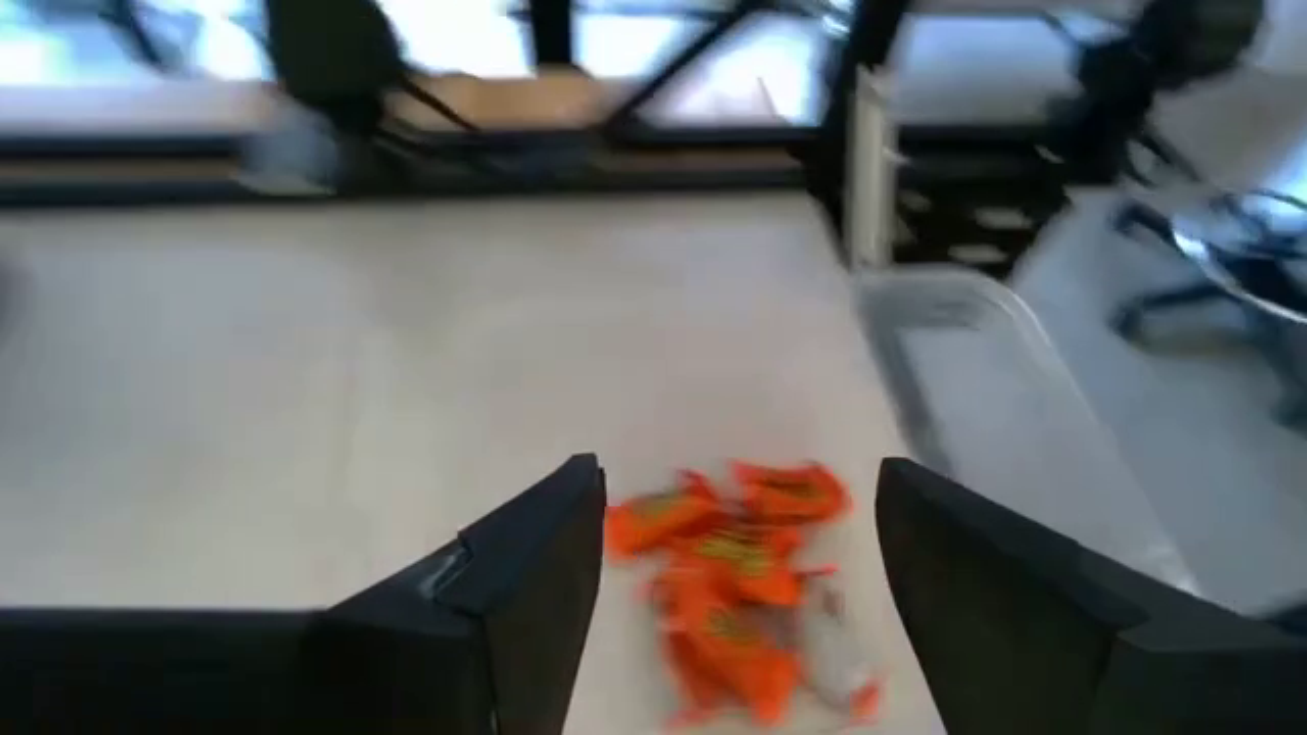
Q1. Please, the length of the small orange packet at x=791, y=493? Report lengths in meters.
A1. 0.059 m

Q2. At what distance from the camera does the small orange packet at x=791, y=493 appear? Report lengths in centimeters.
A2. 38.7 cm

